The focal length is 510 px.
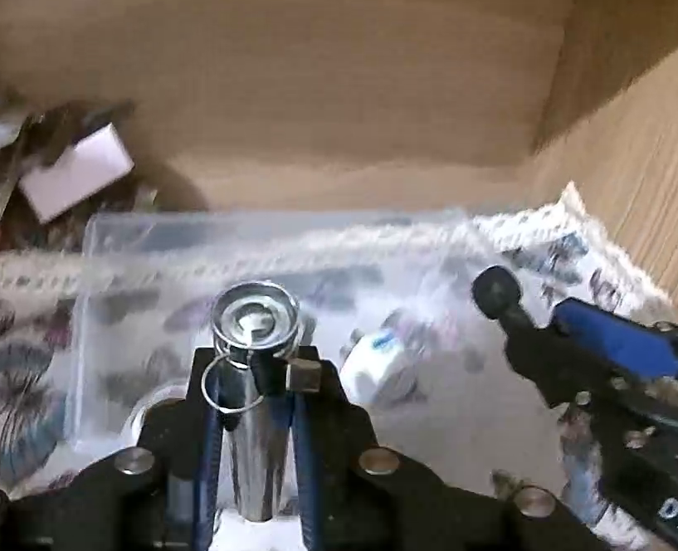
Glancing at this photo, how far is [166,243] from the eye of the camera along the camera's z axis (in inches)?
12.31

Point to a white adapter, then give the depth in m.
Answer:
(383, 358), 0.282 m

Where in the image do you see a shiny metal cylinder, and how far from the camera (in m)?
(256, 405), 0.104 m

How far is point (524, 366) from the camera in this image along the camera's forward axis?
6.95 inches

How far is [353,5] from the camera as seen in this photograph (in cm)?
36.9

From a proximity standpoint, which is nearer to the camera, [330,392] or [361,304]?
[330,392]

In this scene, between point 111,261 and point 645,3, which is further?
point 645,3

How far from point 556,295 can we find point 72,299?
0.391 m

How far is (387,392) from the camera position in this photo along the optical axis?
31.5cm

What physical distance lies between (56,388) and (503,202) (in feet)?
1.659

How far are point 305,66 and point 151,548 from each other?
386 mm

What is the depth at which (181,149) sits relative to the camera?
389 millimetres

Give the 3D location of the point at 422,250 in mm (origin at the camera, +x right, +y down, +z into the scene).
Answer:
(74, -22, 447)

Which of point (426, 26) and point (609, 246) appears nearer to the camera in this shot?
point (426, 26)

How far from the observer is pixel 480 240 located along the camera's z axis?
46.7cm

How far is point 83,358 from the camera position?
0.198m

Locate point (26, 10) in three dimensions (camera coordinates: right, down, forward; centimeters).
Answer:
(-21.2, -18.4, 27.0)

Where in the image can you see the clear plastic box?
(176, 239)

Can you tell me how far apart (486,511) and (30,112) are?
345mm

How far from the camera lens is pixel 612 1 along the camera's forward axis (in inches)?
15.56
